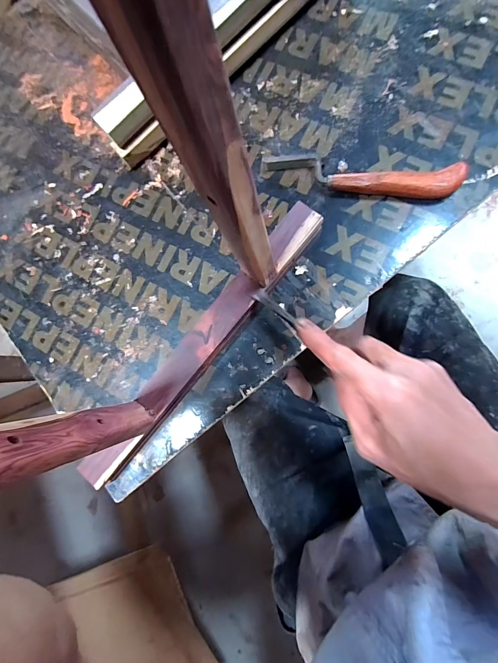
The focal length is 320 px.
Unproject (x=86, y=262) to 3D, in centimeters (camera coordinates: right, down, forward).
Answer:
(-18.1, -7.7, 36.1)

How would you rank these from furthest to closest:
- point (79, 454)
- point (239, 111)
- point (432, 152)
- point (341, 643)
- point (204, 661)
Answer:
point (204, 661), point (239, 111), point (432, 152), point (341, 643), point (79, 454)

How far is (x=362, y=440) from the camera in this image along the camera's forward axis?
0.24 m

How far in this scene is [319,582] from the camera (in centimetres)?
36.3

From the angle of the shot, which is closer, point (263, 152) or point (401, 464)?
point (401, 464)

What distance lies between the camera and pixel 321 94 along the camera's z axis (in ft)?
1.12

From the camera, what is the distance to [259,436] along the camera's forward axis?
500 millimetres

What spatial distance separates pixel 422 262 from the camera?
0.99 m

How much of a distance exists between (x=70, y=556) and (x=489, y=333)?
1420 mm

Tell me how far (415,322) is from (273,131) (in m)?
0.33

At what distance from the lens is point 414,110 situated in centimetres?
32.7

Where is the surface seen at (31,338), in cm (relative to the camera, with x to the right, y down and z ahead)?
(-24.3, 0.8, 36.1)

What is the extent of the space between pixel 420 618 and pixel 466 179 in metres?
0.36

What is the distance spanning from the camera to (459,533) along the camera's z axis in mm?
280

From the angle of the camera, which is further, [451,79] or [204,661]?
[204,661]

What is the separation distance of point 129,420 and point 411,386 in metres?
0.21

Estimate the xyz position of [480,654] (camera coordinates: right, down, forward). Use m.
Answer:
(0.148, 0.208, 0.209)

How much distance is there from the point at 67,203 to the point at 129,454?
28.7 cm

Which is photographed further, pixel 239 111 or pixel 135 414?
pixel 239 111

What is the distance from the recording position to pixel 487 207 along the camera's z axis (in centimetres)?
94.2

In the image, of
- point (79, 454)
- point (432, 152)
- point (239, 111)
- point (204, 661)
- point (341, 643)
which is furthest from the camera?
point (204, 661)

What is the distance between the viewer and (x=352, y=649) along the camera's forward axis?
238 mm

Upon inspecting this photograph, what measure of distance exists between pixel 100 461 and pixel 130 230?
0.788 feet
